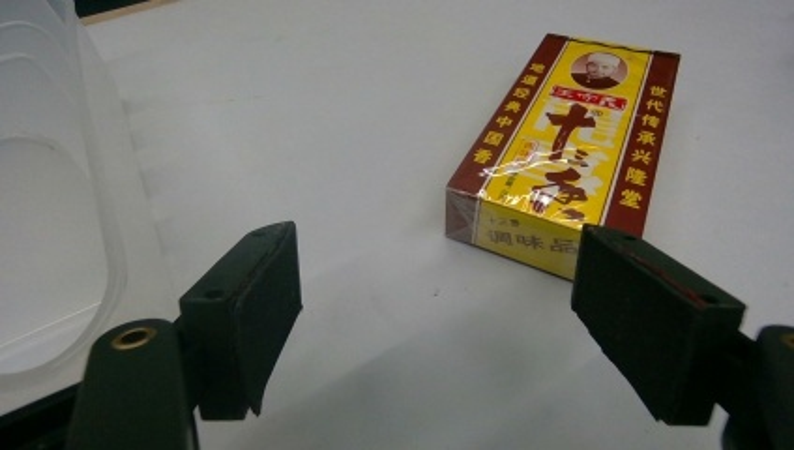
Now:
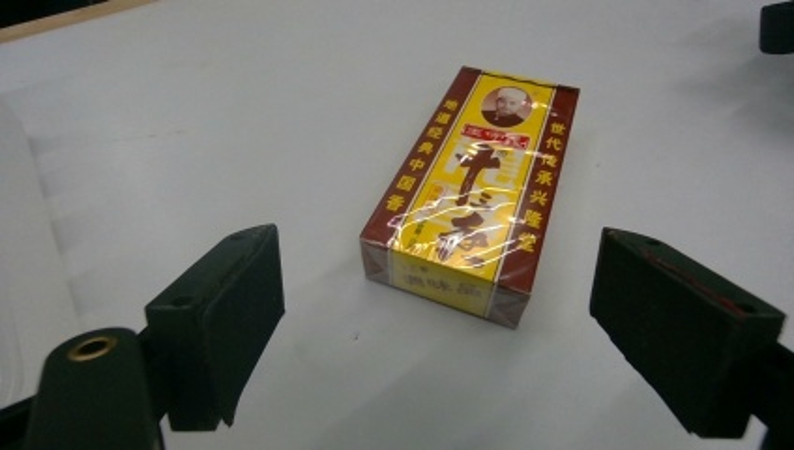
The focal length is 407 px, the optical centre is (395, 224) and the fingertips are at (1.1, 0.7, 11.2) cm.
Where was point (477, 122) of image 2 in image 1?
[567, 84]
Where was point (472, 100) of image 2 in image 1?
[561, 63]
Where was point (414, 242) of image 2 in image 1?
[506, 194]
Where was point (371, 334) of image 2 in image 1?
[451, 292]
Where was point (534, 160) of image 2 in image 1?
[634, 120]
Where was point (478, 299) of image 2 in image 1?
[573, 257]
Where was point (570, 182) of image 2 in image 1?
[673, 147]
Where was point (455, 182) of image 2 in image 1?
[547, 139]
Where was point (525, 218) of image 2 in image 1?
[627, 175]
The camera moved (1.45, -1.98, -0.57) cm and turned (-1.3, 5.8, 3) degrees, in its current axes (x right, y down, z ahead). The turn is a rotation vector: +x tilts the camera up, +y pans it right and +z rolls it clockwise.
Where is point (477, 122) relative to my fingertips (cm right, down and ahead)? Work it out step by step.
Same point in image 1: (567, 84)
Lens distortion: small
Corrected for the turn = (567, 84) rotated by (1.3, -5.8, -3) degrees = (514, 71)
Shift in y = 71 - 122 = -51 px
Pixels from centre = 71 - 224 = -153 px
Depth = (focal length × move down - pixels from centre × move ahead) / shift = (407 × (-1.98) - (-153) × (-0.57)) / (-51) = (-805.86 - 87.21) / (-51) = -893.07 / (-51) = 17.5 cm
Right of the camera = (x - centre x) × depth / focal length = (477 - 395) × 17.5 / 407 = 3.5 cm
Down from the camera = (y - centre y) × depth / focal length = (122 - 224) × 17.5 / 407 = -4.4 cm
From the fingertips = (right, down, depth) - fingertips = (3.5, -4.4, 17.5) - (1.1, 0.7, 11.2) = (2.4, -5.1, 6.3) cm
Would closing now pinch that exact spot? no
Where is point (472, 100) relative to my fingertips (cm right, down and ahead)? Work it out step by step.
Same point in image 1: (561, 63)
Lens distortion: small
Corrected for the turn = (561, 63) rotated by (1.3, -5.8, -3) degrees = (507, 51)
Shift in y = 51 - 100 = -49 px
Pixels from centre = 51 - 224 = -173 px
Depth = (focal length × move down - pixels from centre × move ahead) / shift = (407 × (-1.98) - (-173) × (-0.57)) / (-49) = (-805.86 - 98.61) / (-49) = -904.47 / (-49) = 18.5 cm
Right of the camera = (x - centre x) × depth / focal length = (472 - 395) × 18.5 / 407 = 3.5 cm
Down from the camera = (y - centre y) × depth / focal length = (100 - 224) × 18.5 / 407 = -5.6 cm
From the fingertips = (right, down, depth) - fingertips = (3.5, -5.6, 18.5) - (1.1, 0.7, 11.2) = (2.4, -6.3, 7.3) cm
Would closing now pinch that exact spot? no
